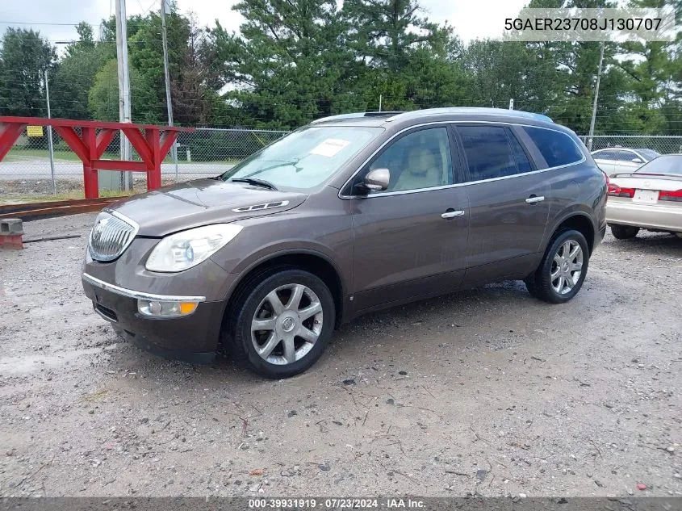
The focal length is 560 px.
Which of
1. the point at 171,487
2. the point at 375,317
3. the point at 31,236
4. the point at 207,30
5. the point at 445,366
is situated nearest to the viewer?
the point at 171,487

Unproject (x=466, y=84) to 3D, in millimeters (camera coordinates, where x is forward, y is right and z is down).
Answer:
(46000, 10190, -13937)

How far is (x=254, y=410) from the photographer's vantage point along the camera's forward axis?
3.38 meters

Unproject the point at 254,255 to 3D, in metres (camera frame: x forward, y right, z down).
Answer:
(3.47, -0.53, 0.00)

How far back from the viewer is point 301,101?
39.3 metres

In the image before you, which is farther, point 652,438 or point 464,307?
point 464,307

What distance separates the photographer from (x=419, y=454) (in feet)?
9.80

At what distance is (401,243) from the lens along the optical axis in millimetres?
4152

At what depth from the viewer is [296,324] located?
12.3 ft

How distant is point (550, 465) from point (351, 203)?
203 centimetres

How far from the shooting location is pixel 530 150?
16.9 ft

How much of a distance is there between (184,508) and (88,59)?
56815mm

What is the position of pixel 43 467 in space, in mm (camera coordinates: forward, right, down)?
(2814, -1480, 1058)

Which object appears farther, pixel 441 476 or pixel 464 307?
pixel 464 307

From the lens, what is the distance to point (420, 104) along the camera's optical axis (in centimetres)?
4272

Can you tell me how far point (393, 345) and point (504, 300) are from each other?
5.74 ft

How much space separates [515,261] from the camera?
501cm

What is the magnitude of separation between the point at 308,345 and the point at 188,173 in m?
15.4

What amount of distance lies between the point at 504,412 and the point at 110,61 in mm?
48990

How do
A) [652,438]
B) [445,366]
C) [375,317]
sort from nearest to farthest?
[652,438]
[445,366]
[375,317]

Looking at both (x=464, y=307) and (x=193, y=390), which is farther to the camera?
(x=464, y=307)

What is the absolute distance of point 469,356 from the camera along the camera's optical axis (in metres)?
4.26

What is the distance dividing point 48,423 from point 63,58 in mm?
65865
